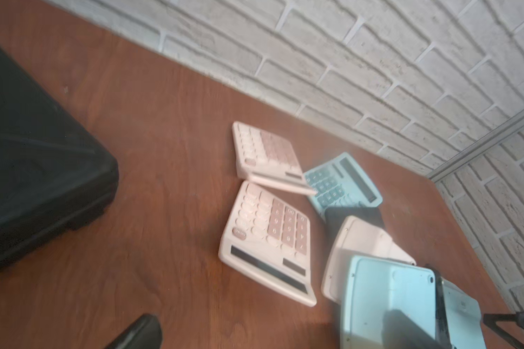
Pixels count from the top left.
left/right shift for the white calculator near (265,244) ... left: 0.4 inches
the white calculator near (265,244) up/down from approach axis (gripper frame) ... down: 3.9 inches
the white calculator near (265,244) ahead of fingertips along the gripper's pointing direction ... 6.3 inches
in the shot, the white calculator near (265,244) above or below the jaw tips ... above
